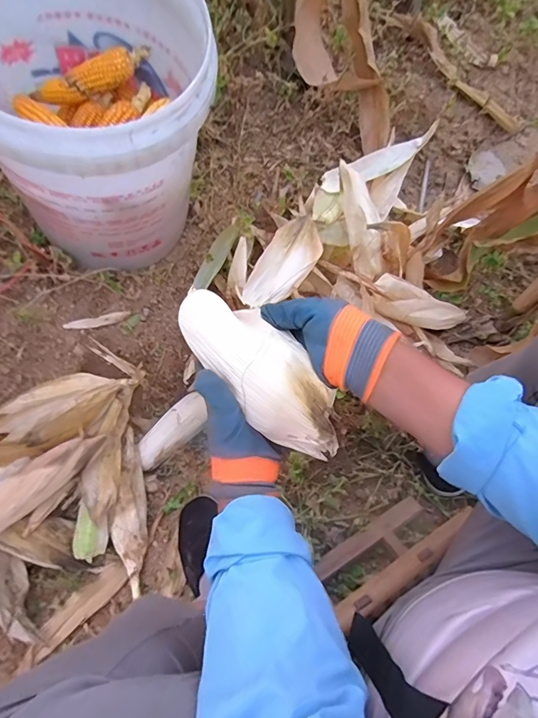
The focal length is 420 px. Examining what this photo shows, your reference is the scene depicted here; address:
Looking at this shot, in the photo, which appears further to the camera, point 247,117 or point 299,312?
point 247,117

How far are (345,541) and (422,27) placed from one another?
1.108 metres

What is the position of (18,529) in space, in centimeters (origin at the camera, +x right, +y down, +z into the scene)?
(-38.7, 26.4, 65.0)

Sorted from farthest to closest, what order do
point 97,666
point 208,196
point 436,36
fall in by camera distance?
point 436,36 > point 208,196 > point 97,666

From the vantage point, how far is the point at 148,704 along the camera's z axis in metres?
0.301

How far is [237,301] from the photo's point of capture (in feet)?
2.157

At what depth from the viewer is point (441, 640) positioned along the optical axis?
31.3cm

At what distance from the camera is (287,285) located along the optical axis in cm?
66.6

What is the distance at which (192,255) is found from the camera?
0.804 metres

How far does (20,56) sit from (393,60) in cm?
77.7

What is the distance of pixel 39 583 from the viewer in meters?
0.657

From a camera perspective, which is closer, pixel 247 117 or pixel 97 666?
pixel 97 666

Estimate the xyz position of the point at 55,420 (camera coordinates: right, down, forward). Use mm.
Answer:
(-335, 97, 658)

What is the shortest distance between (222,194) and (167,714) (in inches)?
30.92

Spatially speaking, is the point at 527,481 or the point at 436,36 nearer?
the point at 527,481

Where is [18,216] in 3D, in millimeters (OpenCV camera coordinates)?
(-436, -249, 733)

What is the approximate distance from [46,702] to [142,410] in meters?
0.525

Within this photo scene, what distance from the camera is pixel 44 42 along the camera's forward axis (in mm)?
599

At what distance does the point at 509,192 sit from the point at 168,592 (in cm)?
78.1

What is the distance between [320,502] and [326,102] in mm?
779

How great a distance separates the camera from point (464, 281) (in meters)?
0.758

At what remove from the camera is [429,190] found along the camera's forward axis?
1045 millimetres

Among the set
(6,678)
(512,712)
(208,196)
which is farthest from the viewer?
(208,196)
